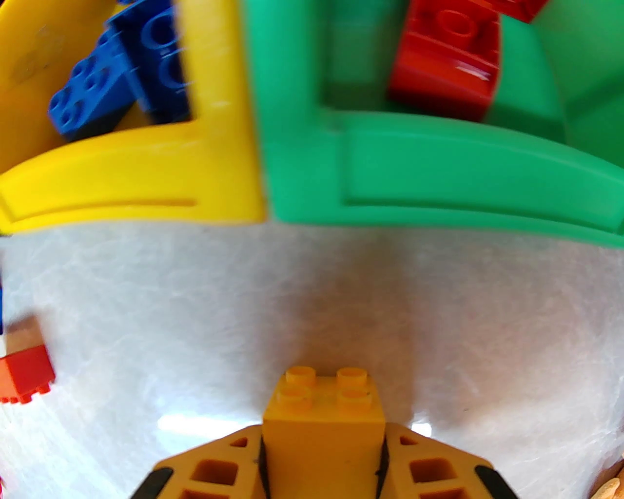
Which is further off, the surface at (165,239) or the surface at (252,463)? The surface at (165,239) is the more distant one.
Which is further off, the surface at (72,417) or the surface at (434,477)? The surface at (72,417) is the more distant one.
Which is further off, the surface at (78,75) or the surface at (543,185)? The surface at (78,75) is the more distant one.
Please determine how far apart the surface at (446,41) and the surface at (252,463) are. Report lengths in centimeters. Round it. ~13 cm
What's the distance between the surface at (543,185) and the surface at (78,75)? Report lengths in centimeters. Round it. It comes to 16 cm.
